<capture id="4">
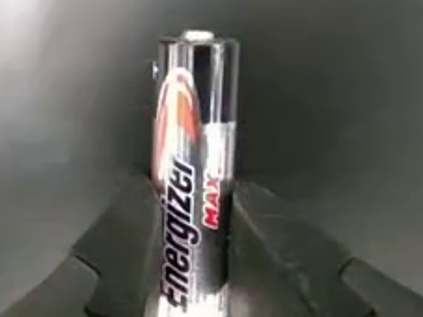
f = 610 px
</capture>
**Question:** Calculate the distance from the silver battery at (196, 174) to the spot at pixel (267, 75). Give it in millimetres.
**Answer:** ~31 mm

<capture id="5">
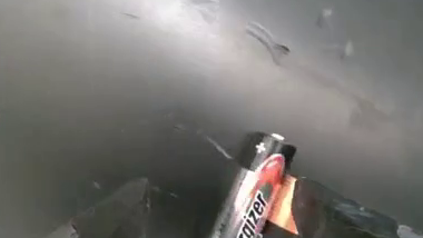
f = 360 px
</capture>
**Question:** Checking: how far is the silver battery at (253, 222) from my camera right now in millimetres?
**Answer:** ~117 mm

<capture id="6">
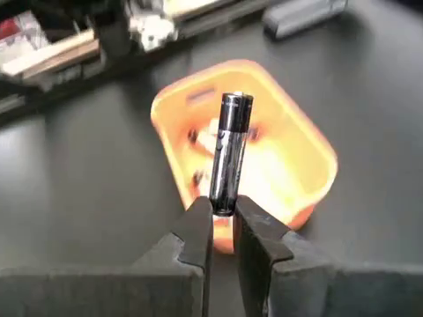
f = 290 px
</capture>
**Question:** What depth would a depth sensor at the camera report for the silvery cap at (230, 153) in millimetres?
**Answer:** ~105 mm

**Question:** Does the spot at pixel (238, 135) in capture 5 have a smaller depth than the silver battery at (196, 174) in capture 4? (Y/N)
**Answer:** N

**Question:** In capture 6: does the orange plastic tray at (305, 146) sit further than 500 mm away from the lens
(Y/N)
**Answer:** N

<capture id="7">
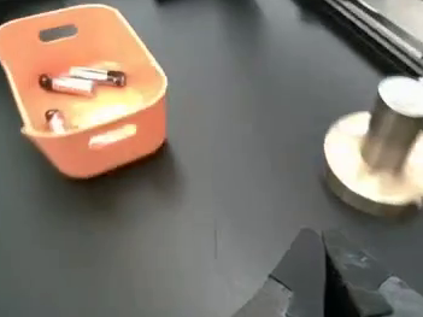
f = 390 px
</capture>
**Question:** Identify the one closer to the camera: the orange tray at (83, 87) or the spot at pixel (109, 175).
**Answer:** the spot at pixel (109, 175)

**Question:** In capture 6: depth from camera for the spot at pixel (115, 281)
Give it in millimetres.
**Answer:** ~34 mm

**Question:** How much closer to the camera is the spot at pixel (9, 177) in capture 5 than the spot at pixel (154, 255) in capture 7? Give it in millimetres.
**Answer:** 166 mm

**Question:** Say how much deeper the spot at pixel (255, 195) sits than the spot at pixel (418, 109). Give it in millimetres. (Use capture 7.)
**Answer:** ~59 mm

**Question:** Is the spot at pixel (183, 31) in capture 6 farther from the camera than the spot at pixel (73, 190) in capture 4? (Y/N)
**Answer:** Y

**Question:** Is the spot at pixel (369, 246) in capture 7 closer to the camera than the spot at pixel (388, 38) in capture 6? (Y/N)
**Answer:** Y

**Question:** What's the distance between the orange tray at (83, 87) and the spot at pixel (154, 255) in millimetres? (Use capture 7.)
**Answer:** ~189 mm

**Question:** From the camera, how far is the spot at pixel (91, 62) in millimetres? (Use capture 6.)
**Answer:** ~447 mm

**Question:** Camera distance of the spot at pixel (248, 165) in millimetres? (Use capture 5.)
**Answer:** ~122 mm

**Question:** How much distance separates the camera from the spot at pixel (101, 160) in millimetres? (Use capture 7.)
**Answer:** ~322 mm

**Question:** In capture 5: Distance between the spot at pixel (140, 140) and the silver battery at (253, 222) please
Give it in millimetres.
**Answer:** ~46 mm

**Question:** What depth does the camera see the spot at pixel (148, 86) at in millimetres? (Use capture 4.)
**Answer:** ~119 mm

